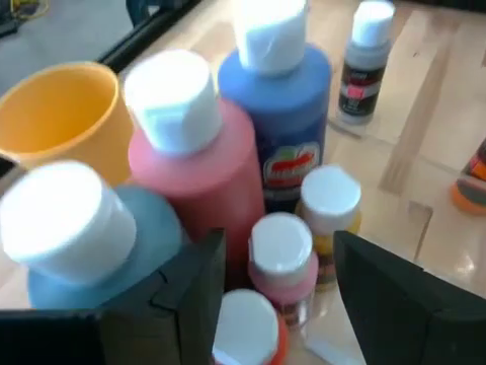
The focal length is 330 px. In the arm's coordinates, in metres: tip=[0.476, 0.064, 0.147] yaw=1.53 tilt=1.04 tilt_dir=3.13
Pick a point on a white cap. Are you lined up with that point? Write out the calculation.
White cap: at (68, 228)
Going straight down, the gripper lands at: (279, 274)
Error right in the picture: about -0.049 m
Error up in the picture: about -0.015 m (measured parallel to the ground, though from here the point appears above the landing spot)
Picture right, in the arm's axes = (cos(yaw), sin(yaw)) = (cos(1.53), sin(1.53)) = (0.041, 0.999)
Picture up, in the arm's axes = (-sin(yaw), cos(yaw)) = (-0.999, 0.041)
Move = error right * picture right + error up * picture up = -0.049 * (0.041, 0.999) + (-0.015) * (-0.999, 0.041) = (0.013, -0.050) m
Target = tip + move = (0.476, 0.064) + (0.013, -0.050) = (0.489, 0.014) m
Distance to move = sqrt(0.013^2 + (-0.050)^2) = 0.052 m
Lined up (within 0.02 m)? 0.052 >= 0.02, so no
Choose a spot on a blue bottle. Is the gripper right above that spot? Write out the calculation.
Blue bottle: at (92, 234)
Going straight down, the gripper lands at: (279, 274)
Error right in the picture: about -0.044 m
Error up in the picture: about -0.016 m (measured parallel to the ground, though from here the point appears above the landing spot)
Picture right, in the arm's axes = (cos(yaw), sin(yaw)) = (cos(1.53), sin(1.53)) = (0.041, 0.999)
Picture up, in the arm's axes = (-sin(yaw), cos(yaw)) = (-0.999, 0.041)
Move = error right * picture right + error up * picture up = -0.044 * (0.041, 0.999) + (-0.016) * (-0.999, 0.041) = (0.014, -0.045) m
Target = tip + move = (0.476, 0.064) + (0.014, -0.045) = (0.490, 0.019) m
Distance to move = sqrt(0.014^2 + (-0.045)^2) = 0.047 m
Lined up (within 0.02 m)? 0.047 >= 0.02, so no
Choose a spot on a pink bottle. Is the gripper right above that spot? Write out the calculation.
Pink bottle: at (191, 153)
Going straight down, the gripper lands at: (279, 274)
Error right in the picture: about -0.029 m
Error up in the picture: about 0.024 m
Picture right, in the arm's axes = (cos(yaw), sin(yaw)) = (cos(1.53), sin(1.53)) = (0.041, 0.999)
Picture up, in the arm's axes = (-sin(yaw), cos(yaw)) = (-0.999, 0.041)
Move = error right * picture right + error up * picture up = -0.029 * (0.041, 0.999) + 0.024 * (-0.999, 0.041) = (-0.025, -0.028) m
Target = tip + move = (0.476, 0.064) + (-0.025, -0.028) = (0.451, 0.036) m
Distance to move = sqrt((-0.025)^2 + (-0.028)^2) = 0.038 m
Lined up (within 0.02 m)? 0.038 >= 0.02, so no
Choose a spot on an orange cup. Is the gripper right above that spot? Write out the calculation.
Orange cup: at (59, 118)
Going straight down, the gripper lands at: (279, 274)
Error right in the picture: about -0.149 m
Error up in the picture: about 0.131 m
Picture right, in the arm's axes = (cos(yaw), sin(yaw)) = (cos(1.53), sin(1.53)) = (0.041, 0.999)
Picture up, in the arm's axes = (-sin(yaw), cos(yaw)) = (-0.999, 0.041)
Move = error right * picture right + error up * picture up = -0.149 * (0.041, 0.999) + 0.131 * (-0.999, 0.041) = (-0.137, -0.143) m
Target = tip + move = (0.476, 0.064) + (-0.137, -0.143) = (0.339, -0.079) m
Distance to move = sqrt((-0.137)^2 + (-0.143)^2) = 0.198 m
Lined up (within 0.02 m)? 0.198 >= 0.02, so no
